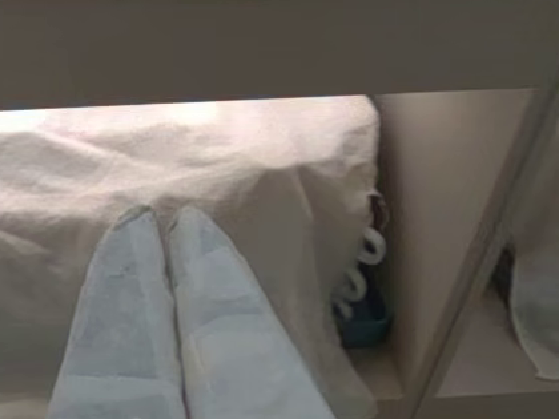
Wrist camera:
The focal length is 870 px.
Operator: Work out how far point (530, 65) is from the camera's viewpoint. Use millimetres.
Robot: 674mm
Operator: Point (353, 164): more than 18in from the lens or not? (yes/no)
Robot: yes
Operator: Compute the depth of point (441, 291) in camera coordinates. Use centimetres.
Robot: 86cm
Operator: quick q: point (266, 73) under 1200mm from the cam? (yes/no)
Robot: yes
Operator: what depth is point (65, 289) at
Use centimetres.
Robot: 83cm
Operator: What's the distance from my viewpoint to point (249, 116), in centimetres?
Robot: 91cm
